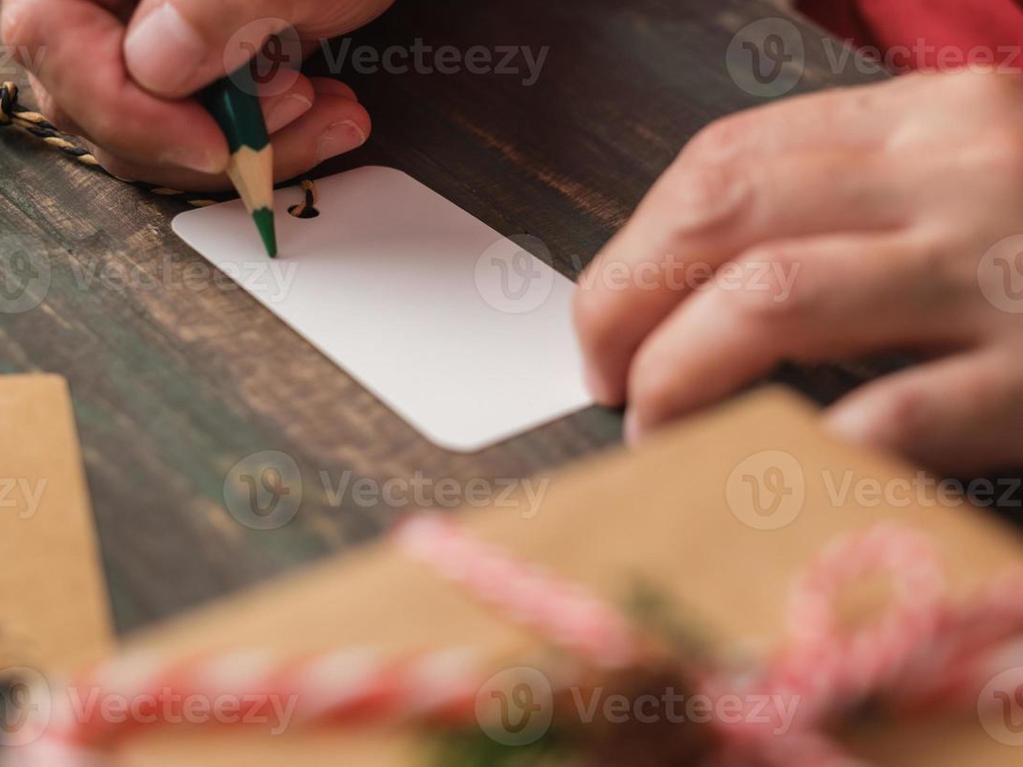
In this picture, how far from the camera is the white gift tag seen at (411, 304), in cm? approximately 33.9 cm
